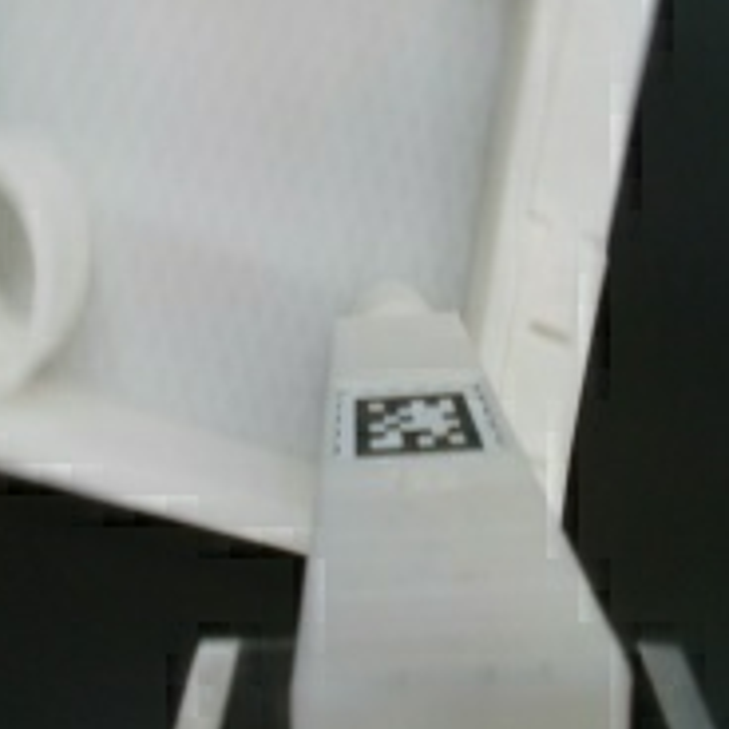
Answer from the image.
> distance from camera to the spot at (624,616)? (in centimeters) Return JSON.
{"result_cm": 20.0}
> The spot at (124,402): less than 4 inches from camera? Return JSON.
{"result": false}
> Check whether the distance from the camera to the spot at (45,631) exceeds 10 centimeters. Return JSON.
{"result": true}
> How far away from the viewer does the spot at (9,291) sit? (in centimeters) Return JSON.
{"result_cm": 17.6}
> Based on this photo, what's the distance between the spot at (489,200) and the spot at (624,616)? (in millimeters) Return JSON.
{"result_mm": 92}
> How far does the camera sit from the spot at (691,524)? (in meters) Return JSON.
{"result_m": 0.197}
